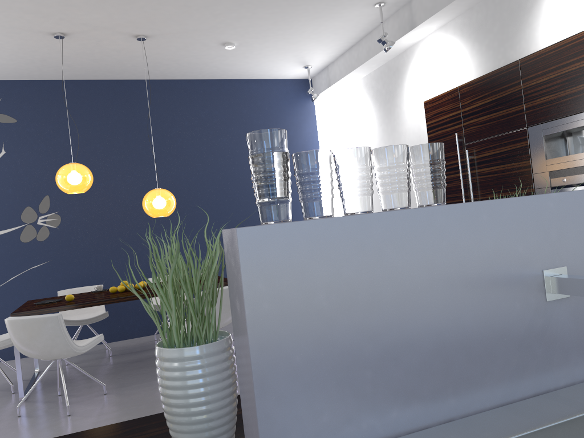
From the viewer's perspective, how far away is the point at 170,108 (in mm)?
7092

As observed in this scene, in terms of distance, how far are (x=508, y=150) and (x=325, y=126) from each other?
401 centimetres

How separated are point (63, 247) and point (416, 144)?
4627 mm

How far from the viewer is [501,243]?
0.98 m

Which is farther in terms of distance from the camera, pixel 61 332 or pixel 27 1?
pixel 27 1

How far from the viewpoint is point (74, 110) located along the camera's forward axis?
21.8ft

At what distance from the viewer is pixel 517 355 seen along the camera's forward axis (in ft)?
3.22

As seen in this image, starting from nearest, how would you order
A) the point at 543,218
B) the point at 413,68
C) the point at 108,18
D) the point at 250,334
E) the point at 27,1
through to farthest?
the point at 250,334, the point at 543,218, the point at 27,1, the point at 108,18, the point at 413,68

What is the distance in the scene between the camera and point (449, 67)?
5333 mm

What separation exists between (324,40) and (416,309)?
5.84m

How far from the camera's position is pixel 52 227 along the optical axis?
6493mm

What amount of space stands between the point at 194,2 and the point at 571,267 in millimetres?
4621

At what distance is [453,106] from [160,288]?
4.91 meters

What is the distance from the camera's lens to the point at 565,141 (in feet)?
14.2

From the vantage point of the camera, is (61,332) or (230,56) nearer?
(61,332)

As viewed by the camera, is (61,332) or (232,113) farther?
(232,113)

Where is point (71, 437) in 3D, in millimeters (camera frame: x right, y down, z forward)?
(-520, 515, 1190)

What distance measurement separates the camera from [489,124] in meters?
4.80

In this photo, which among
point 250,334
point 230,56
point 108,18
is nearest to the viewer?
point 250,334

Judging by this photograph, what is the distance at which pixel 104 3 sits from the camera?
4.65m

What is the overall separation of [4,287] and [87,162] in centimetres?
185

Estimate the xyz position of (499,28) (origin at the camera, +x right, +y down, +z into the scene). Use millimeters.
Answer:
(1906, -1754, 4651)

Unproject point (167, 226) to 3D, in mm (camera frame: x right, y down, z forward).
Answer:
(-1725, 99, 7001)
